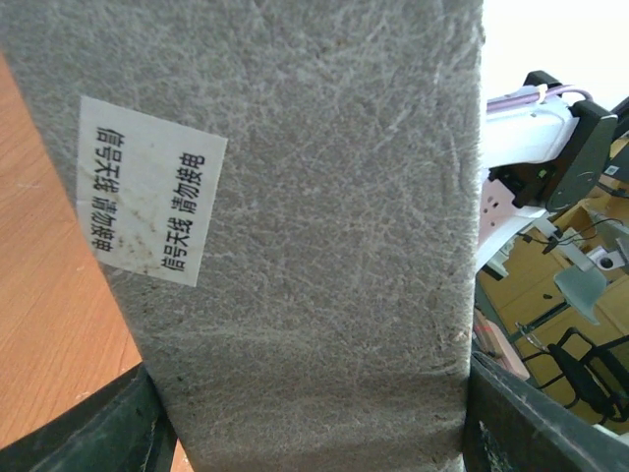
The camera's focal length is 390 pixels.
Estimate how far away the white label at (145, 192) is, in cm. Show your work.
True size ≈ 2.1 cm
Edge pixels: (77, 178), (212, 207)
Size in pixels = √((212 - 77)² + (207 - 178)²) = 138 px
Depth = focal length × true size / size in pixels = 390 × 2.1 / 138 = 5.9 cm
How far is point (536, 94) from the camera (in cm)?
34.3
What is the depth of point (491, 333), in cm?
87.7
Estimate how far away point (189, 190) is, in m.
0.06
